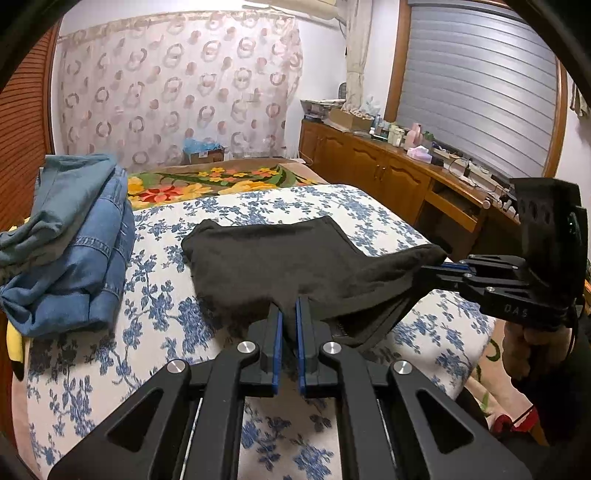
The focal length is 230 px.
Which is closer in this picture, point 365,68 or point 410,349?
point 410,349

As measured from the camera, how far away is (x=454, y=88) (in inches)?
41.95

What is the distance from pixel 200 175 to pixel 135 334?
46.56 inches

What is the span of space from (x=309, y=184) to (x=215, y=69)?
137.3 cm

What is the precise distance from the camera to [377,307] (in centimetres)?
16.4

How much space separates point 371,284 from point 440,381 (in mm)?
150

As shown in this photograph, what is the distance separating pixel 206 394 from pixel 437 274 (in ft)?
0.59

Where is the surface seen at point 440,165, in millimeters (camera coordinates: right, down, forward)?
(1101, -614, 1348)

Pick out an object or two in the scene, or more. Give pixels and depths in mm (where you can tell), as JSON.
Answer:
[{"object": "flowered blanket", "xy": [207, 184], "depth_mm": 1107}, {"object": "ring-patterned curtain", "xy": [177, 85]}, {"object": "wooden cabinet", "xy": [368, 161], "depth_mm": 1510}]

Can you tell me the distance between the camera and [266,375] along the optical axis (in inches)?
2.77

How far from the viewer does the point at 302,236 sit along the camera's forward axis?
1.090 feet

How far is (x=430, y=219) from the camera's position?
1313mm

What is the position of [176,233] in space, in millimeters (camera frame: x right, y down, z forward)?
(-177, -25, 322)

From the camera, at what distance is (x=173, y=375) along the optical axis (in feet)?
0.20

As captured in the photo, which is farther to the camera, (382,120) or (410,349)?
(382,120)

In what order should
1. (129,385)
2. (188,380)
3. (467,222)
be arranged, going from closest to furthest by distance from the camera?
(188,380) → (129,385) → (467,222)

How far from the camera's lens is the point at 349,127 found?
1.64 metres

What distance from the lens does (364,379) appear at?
2.47 inches
